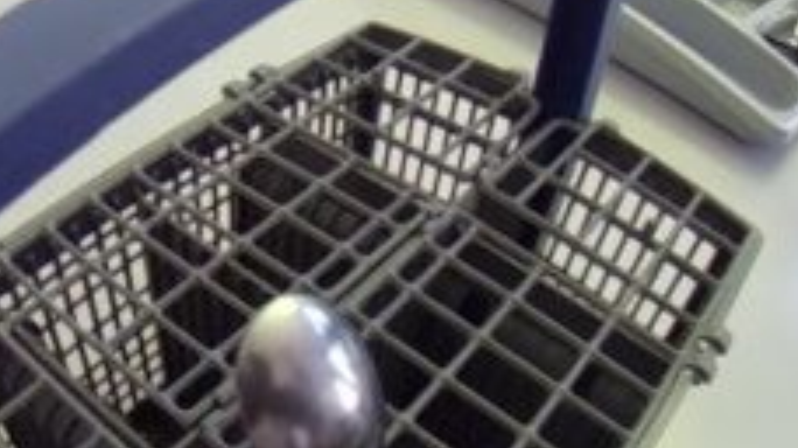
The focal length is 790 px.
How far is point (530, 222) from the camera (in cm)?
20.0
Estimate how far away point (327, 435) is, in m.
0.128
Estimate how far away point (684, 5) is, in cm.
48.6
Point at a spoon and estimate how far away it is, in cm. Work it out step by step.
Pixel: (309, 397)
Opposite edges: (242, 425), (374, 380)
Size in pixels = √((374 - 242)² + (425 - 380)²) = 139 px
Physical size ≈ 2.3 cm
Distance = focal length × physical size / size in pixels = 790 × 2.3 / 139 = 13.1 cm
